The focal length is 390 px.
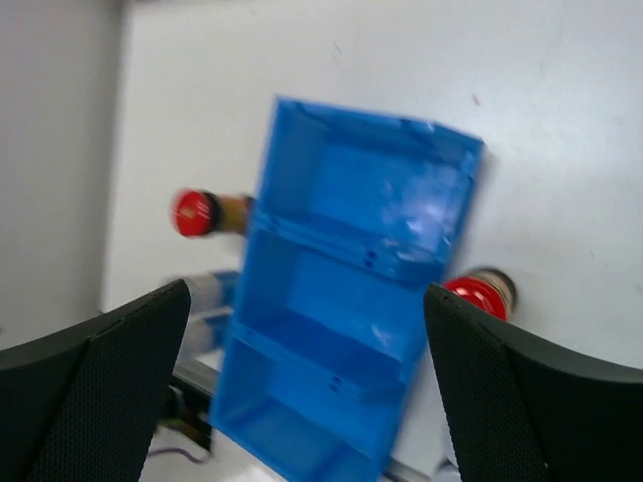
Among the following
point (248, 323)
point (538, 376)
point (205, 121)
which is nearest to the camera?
point (538, 376)

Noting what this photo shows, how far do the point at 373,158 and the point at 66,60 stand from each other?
2.149 feet

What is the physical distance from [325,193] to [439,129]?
0.222 m

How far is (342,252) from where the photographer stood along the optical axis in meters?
0.444

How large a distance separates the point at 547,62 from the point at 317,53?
0.304 metres

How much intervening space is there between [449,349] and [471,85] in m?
0.443

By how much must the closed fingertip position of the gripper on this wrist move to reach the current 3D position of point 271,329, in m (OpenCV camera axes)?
(-0.061, 0.095, 0.381)

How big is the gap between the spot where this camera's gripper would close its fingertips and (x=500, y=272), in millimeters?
376

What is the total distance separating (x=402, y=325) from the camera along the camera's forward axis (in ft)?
1.720

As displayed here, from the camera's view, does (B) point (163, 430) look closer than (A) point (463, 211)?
No

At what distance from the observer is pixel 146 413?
11.4 centimetres

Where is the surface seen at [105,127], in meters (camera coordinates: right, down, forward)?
(-0.470, -0.262, 0.850)

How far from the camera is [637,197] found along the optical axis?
1.298 ft

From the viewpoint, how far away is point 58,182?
2.610ft

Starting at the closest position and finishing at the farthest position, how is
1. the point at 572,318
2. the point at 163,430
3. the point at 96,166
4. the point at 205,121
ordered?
the point at 572,318, the point at 205,121, the point at 163,430, the point at 96,166

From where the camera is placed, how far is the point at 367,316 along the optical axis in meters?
0.550

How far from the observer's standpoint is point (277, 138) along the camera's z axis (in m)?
0.487

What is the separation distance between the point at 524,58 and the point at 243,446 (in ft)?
1.952

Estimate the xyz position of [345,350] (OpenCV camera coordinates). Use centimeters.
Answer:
(3.1, 13.8, 52.2)

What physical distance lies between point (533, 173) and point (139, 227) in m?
0.713

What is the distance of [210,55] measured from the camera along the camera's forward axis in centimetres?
68.4

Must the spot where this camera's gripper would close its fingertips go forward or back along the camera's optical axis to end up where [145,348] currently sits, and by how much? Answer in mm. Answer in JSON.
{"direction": "back", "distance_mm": 36}

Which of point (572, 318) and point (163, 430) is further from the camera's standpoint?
point (163, 430)

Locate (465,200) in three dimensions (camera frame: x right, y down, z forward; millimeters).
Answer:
(162, -53, 443)

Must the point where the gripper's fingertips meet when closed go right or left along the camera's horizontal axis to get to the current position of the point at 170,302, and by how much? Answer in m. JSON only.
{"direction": "left", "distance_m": 0.045}

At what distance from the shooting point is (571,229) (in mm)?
426

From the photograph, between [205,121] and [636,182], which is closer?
[636,182]
